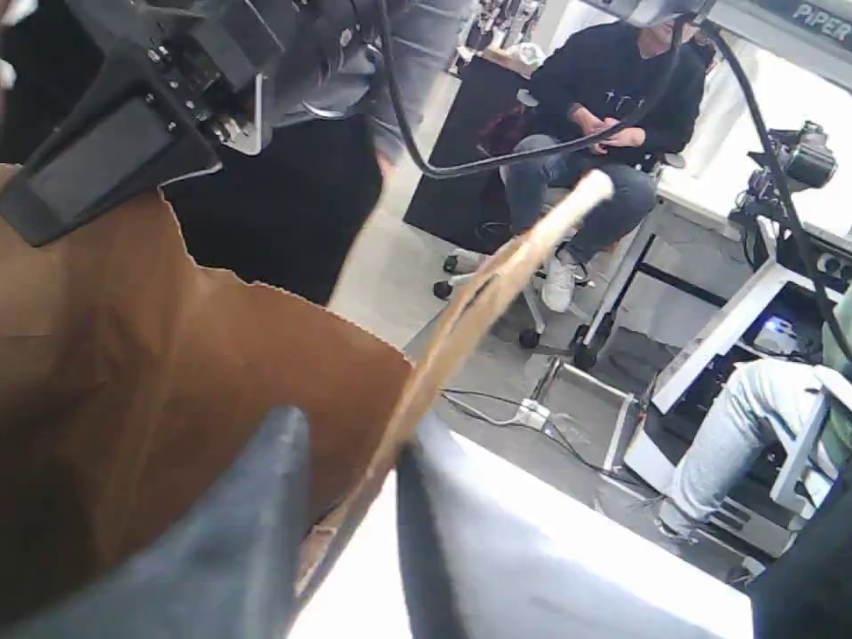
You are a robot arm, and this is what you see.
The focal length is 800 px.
1. Is the bag at (34, 387) leftward or rightward of the gripper?
Looks like left.
2. How far must the jaws travel forward to reach the level of the bag at (34, 387)? A rough figure will do.
15 centimeters or so.
